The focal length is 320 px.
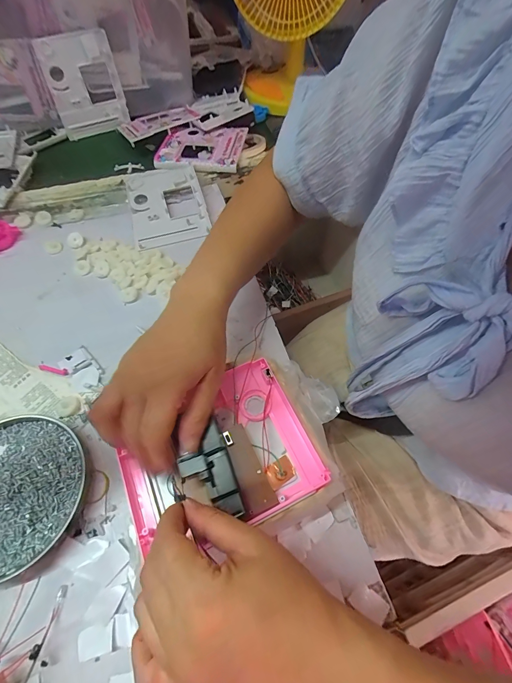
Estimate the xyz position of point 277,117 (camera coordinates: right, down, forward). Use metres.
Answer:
(0.045, -0.471, 0.664)

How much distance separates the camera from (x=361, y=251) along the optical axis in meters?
0.303

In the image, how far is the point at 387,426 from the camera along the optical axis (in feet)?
1.183

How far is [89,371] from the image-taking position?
36.5 centimetres

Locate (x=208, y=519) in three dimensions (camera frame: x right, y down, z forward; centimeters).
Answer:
(-3.1, 11.7, 20.8)

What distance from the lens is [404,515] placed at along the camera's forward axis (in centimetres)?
35.0

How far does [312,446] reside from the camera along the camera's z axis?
30.2 centimetres

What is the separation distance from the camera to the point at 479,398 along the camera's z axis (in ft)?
0.707

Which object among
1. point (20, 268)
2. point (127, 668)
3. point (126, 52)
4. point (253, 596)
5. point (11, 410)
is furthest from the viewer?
point (126, 52)

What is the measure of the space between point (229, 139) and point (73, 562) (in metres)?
0.631

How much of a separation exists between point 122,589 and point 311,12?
0.844 meters

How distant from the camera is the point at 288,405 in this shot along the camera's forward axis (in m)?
0.325

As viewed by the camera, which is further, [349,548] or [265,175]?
[265,175]

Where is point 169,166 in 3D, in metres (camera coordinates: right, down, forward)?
(-0.146, -0.296, 0.533)

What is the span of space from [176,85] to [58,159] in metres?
0.282

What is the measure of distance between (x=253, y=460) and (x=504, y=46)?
318 mm

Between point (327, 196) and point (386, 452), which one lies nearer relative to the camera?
point (327, 196)

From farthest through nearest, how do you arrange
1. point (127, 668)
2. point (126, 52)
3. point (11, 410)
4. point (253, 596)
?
1. point (126, 52)
2. point (11, 410)
3. point (127, 668)
4. point (253, 596)

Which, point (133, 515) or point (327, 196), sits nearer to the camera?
point (133, 515)

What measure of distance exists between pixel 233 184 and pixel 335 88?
1.036 feet

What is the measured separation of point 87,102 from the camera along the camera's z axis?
58.4 cm

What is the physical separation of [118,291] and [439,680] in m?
0.447

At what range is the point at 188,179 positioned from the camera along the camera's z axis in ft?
1.693
